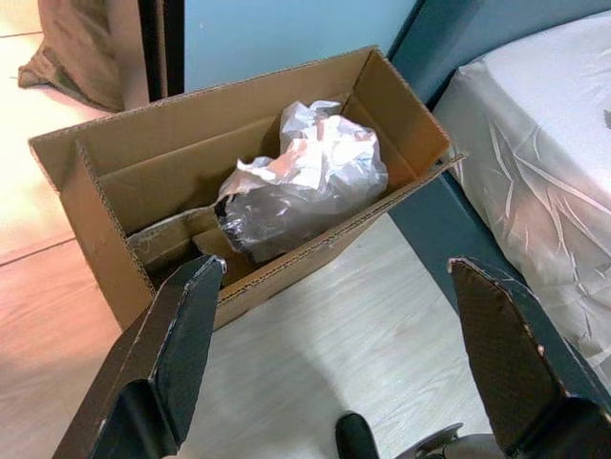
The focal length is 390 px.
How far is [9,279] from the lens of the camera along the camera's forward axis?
63.1 centimetres

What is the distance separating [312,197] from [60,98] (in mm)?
703

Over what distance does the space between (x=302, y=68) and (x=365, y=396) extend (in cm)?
58.5

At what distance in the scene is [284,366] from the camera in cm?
70.1

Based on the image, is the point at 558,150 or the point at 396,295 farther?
the point at 396,295

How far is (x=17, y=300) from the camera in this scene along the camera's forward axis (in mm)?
621

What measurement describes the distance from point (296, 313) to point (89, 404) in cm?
69.8

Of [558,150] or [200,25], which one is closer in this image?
[200,25]

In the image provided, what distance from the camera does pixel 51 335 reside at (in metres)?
0.612

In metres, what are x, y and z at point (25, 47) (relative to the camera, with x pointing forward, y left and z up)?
(0.845, 0.619, 0.398)

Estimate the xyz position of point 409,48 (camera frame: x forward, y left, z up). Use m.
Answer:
(0.645, -0.168, 0.302)

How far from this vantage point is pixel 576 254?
1.915 ft

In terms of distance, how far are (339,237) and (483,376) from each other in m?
0.351

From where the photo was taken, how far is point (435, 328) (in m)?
0.843

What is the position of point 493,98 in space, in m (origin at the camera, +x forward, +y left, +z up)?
(0.628, -0.300, 0.214)

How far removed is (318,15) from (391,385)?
65.7 cm

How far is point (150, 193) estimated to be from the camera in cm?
47.7

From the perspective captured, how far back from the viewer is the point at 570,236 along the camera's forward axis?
584mm

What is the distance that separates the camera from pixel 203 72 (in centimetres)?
49.8

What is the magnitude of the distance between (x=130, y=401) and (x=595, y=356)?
29.27 inches

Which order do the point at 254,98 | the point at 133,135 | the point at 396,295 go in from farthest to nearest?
the point at 396,295
the point at 254,98
the point at 133,135

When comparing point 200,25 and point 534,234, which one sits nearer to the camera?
point 200,25

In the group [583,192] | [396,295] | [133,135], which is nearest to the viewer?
[133,135]
